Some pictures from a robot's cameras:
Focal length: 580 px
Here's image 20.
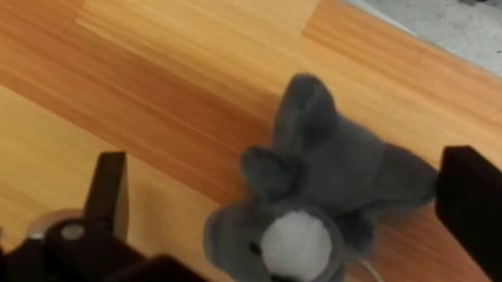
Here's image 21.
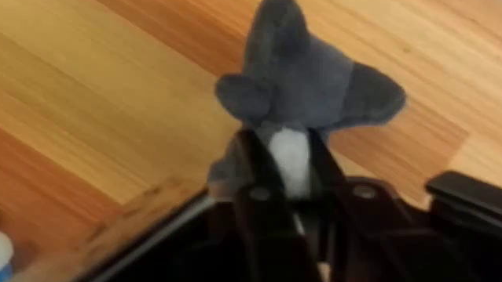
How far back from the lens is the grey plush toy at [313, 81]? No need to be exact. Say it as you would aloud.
Eighteen centimetres.

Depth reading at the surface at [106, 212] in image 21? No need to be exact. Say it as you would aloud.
Twenty-two centimetres.

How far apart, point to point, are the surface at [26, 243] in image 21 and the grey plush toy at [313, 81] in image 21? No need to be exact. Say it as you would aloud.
Thirteen centimetres.

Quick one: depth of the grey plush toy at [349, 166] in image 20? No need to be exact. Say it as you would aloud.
Eighteen centimetres.

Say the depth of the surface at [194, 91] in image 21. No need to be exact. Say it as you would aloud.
Twenty-two centimetres.

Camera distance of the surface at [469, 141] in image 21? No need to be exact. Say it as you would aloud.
Twenty-two centimetres.

